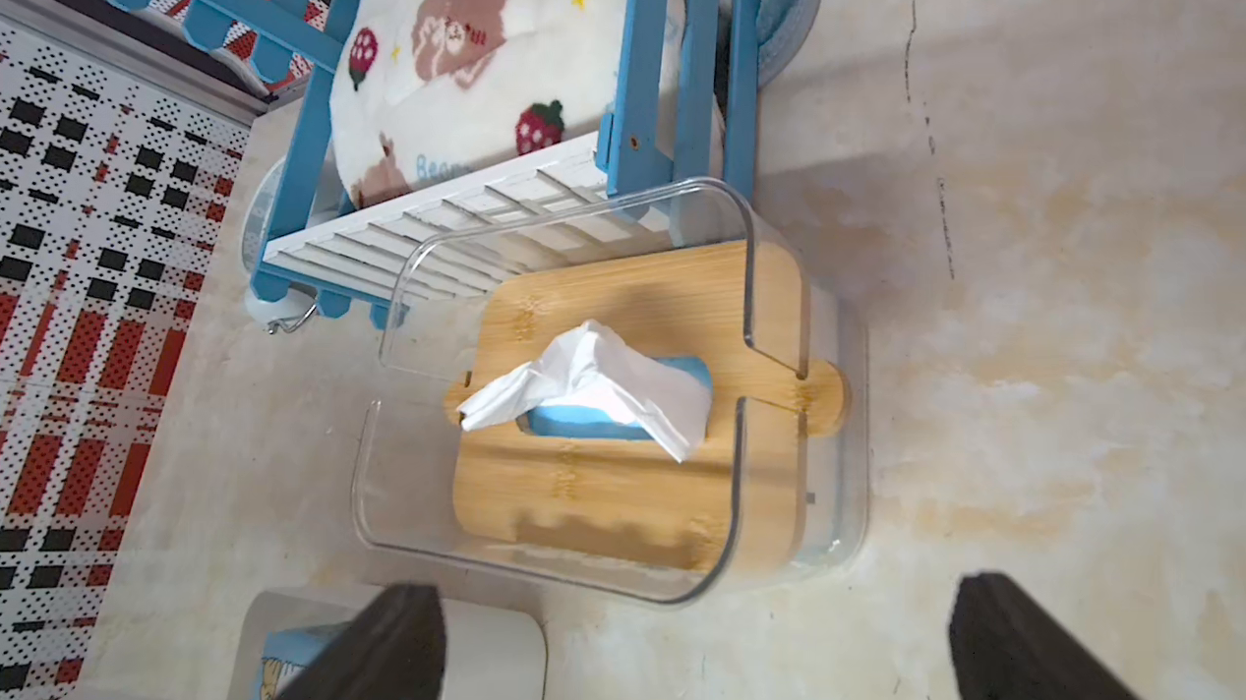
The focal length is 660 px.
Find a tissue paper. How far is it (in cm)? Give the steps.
Pixel: (586, 373)
Edge pixels: (509, 372), (711, 400)
Span in pixels = sqrt((711 - 509)**2 + (400 - 372)**2) = 204 px
Actual span ~ 7.7 cm
Depth = focal length * actual span / span in pixels = 660 * 7.7 / 204 = 24.9 cm
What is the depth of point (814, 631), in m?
0.259
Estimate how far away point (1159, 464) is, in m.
0.216
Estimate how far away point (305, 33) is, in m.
0.446
